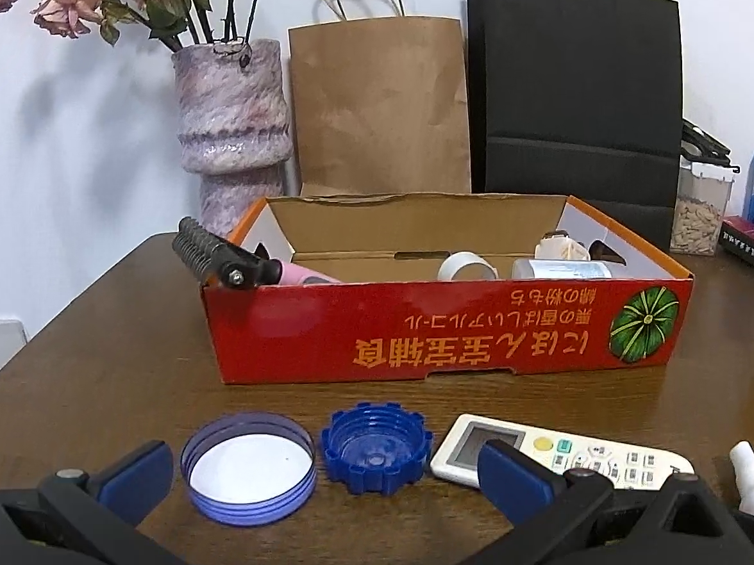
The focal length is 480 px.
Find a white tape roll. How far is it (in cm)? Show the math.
Position in the image: (458, 261)
Endpoints: (440, 266), (491, 265)
Size in pixels = sqrt((491 - 440)**2 + (266 - 265)**2) = 51 px
Actual size ~ 4.0 cm
Distance from the camera = focal length * actual size / size in pixels = 480 * 4.0 / 51 = 37.6 cm
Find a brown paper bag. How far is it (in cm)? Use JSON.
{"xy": [380, 97], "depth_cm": 48.9}
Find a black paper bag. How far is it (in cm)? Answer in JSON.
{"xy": [579, 59], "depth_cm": 40.1}
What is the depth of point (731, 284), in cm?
40.4
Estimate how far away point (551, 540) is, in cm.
6.8
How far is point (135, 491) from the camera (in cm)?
10.8
